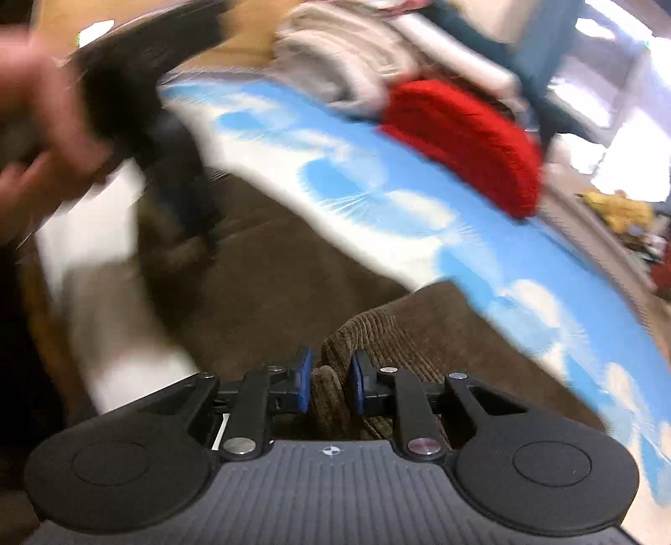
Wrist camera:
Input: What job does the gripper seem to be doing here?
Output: It seems to be handling a dark brown garment on the bed, perhaps to fold it or straighten it out.
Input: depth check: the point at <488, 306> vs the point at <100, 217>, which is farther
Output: point at <488, 306>
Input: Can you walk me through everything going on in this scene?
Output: A black gripper with blue-tipped fingers reaches over a dark brown garment lying on a bed with a blue and white patterned cover. Folded textiles, including a bright red one, are stacked toward the back, with bright light coming in at the upper right. At the left, a blurry hand appears close to another dark device.
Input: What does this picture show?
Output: It shows a close view of a black gripper with blue-tipped fingers at a dark brown piece of clothing on a patterned bed, with folded textiles behind it.
